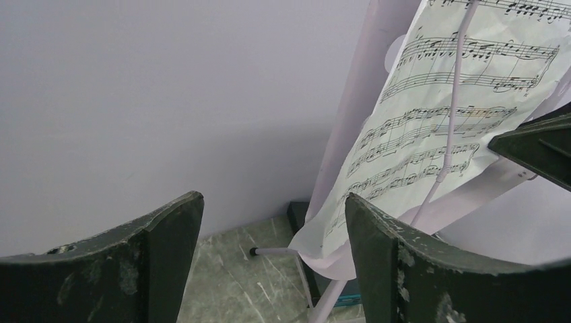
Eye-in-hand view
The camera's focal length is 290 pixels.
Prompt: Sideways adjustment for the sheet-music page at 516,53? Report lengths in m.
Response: 0.158 to the right

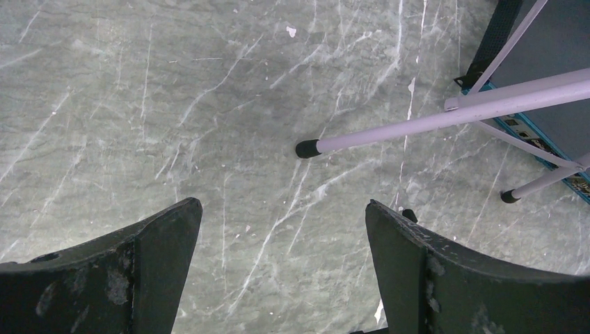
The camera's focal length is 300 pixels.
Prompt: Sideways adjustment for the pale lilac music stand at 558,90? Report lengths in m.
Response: 0.192 to the right

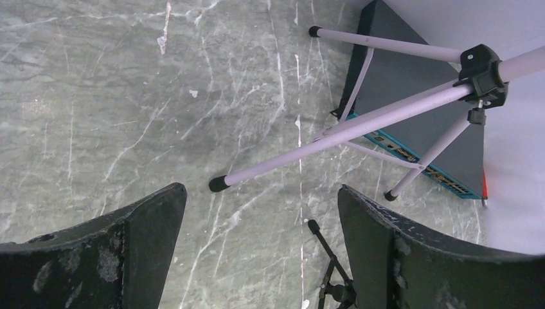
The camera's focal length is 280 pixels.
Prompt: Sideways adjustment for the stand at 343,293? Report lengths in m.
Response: 0.104 to the right

